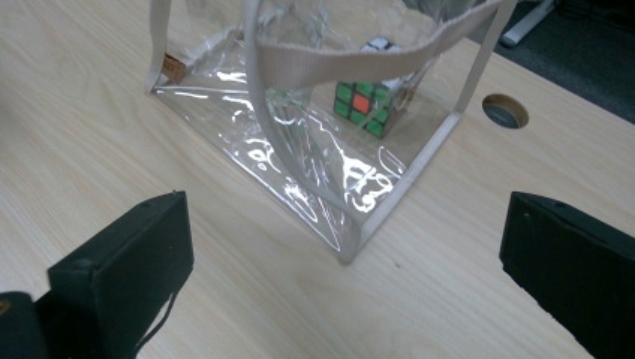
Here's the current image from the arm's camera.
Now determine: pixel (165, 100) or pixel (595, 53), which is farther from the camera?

pixel (595, 53)

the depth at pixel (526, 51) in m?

approximately 1.44 metres

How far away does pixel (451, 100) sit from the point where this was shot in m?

approximately 0.34 metres

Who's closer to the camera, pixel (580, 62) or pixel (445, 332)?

pixel (445, 332)

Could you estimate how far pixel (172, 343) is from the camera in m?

approximately 0.21 metres

